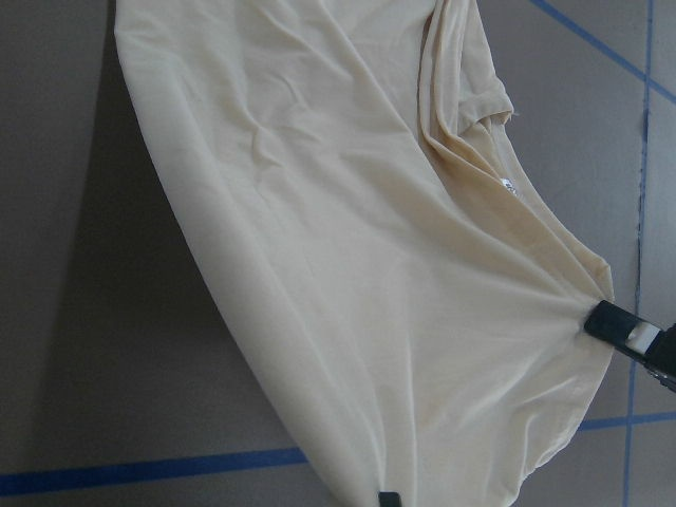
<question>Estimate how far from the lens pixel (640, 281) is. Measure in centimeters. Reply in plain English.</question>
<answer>From the viewpoint of this photo, pixel (640, 281) is 56.0 cm away.</answer>
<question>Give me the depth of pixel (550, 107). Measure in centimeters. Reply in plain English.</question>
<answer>Pixel (550, 107) sits 46.6 cm from the camera.</answer>
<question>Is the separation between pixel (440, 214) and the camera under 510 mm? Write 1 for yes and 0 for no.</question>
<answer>1</answer>
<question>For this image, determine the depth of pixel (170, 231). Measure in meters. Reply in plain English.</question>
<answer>Pixel (170, 231) is at a depth of 0.268 m.</answer>
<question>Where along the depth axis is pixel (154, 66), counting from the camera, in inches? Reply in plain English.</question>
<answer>In this image, the depth of pixel (154, 66) is roughly 9.9 in.</answer>
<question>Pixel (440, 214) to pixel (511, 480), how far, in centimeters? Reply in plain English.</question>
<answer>The distance separating pixel (440, 214) and pixel (511, 480) is roughly 20.6 cm.</answer>
